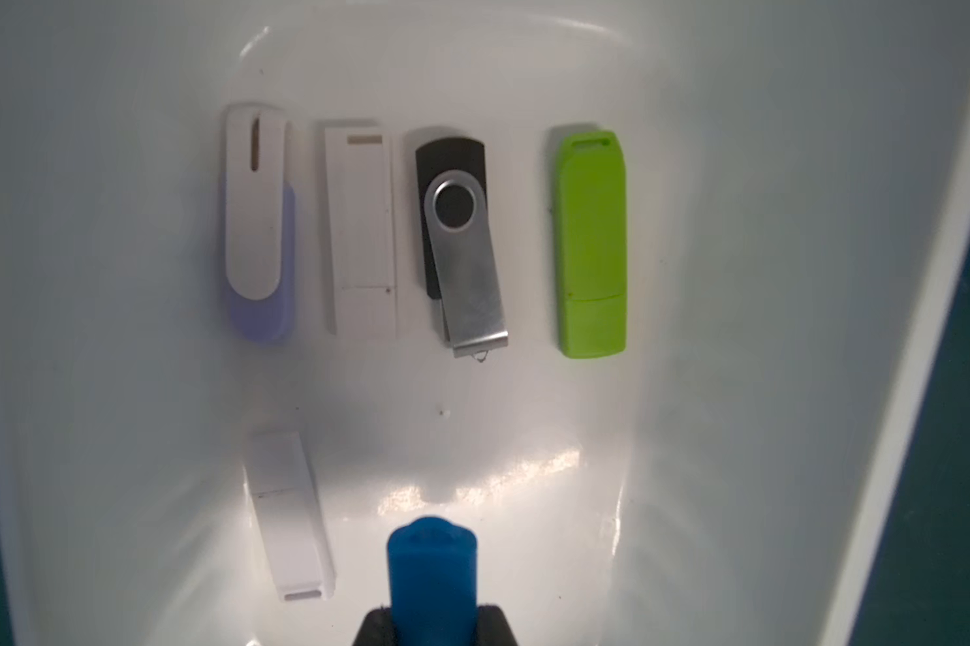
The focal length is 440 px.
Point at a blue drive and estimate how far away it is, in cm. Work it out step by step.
Location: (431, 550)
Edge pixels: (392, 621), (475, 621)
Apparent size = 475 − 392 = 83 px
Physical size ≈ 1.5 cm
Distance = focal length × physical size / apparent size = 440 × 1.5 / 83 = 8.0 cm
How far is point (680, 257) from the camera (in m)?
0.131
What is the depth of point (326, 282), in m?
0.133
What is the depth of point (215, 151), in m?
0.119
